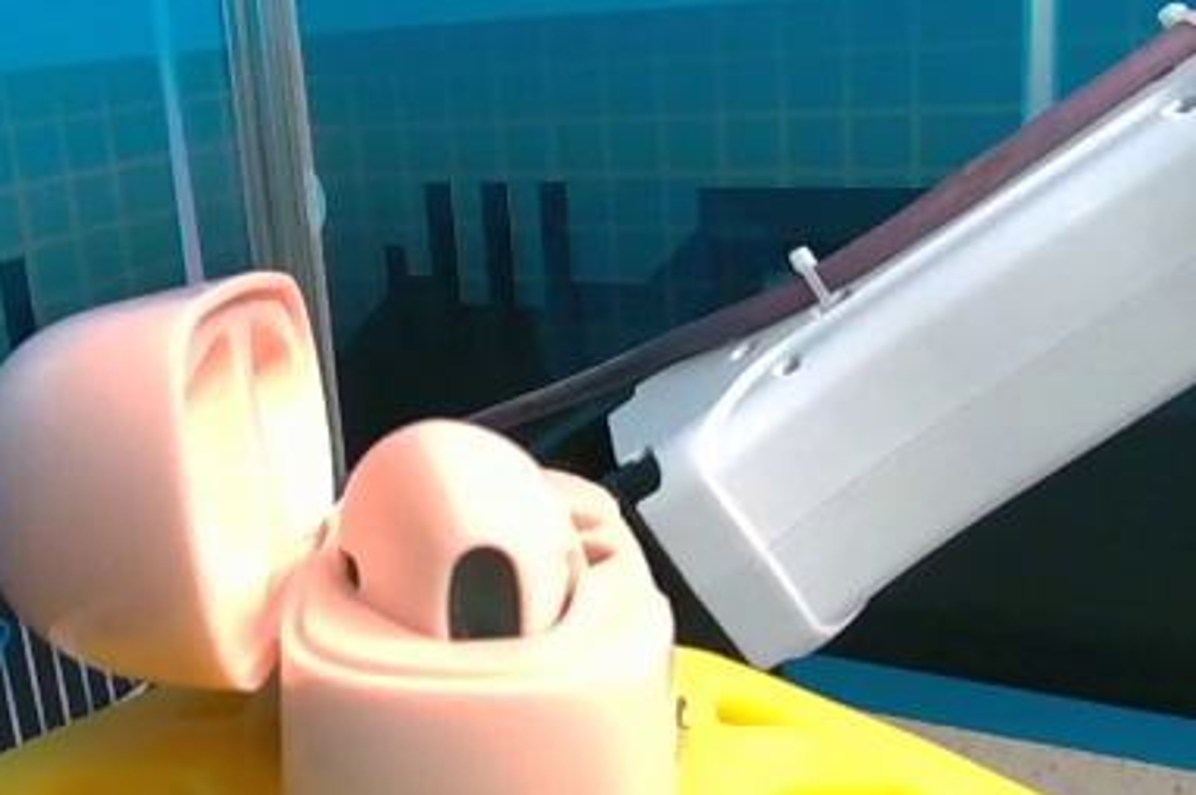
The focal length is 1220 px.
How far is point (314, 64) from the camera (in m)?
0.865
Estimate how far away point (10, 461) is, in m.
0.072
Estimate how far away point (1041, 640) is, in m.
0.710
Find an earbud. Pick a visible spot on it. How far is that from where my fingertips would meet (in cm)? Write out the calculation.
Where the fingertips would meet: at (486, 721), depth ~ 9.3 cm
Earbud: at (458, 543), depth ~ 6.3 cm
Ahead = object depth - fingertip depth = 6.3 - 9.3 = -3.0 cm
Right of the fingertips ~ -0.2 cm
Down from the fingertips ~ -2.0 cm
Total distance = sqrt(ahead**2 + right**2 + down**2) = sqrt((-3.0)**2 + (-0.2)**2 + (-2.0)**2) = 3.6 cm
